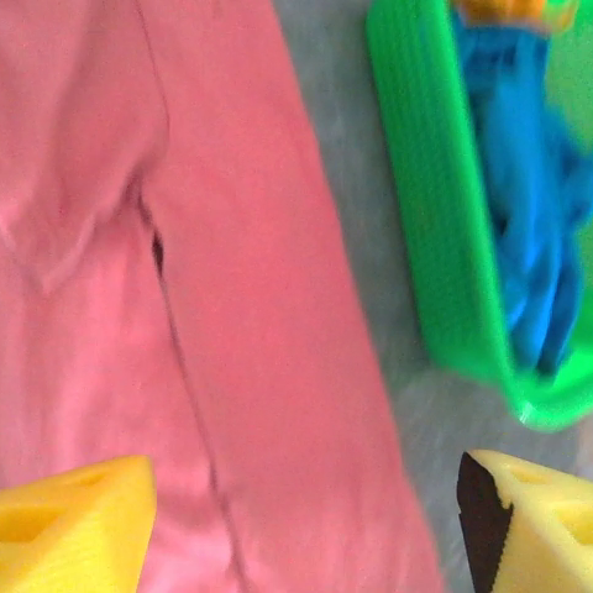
How should I move, left or right, to get my gripper in line with the salmon-pink cloth at pixel (84, 130)?

Left.

How much more forward travel do the fingers need to be level with the salmon-pink cloth at pixel (84, 130)? [inches]

8.2 inches.

